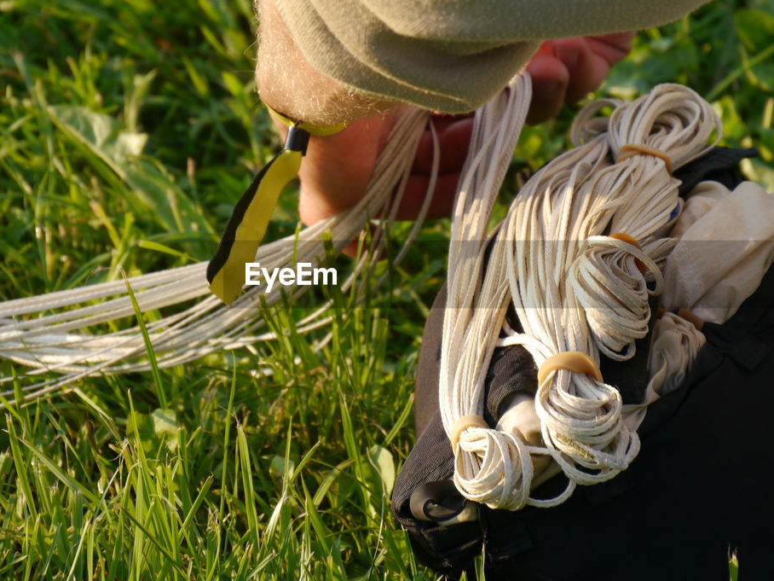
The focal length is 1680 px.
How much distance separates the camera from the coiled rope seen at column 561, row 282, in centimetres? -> 84.8
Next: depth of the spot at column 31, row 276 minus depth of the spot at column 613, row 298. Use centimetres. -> 25.6
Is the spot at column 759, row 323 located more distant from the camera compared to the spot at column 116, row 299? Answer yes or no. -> no
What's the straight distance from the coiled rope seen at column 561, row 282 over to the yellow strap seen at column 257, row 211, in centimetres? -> 18.4
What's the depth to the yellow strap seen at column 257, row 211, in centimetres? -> 93.0
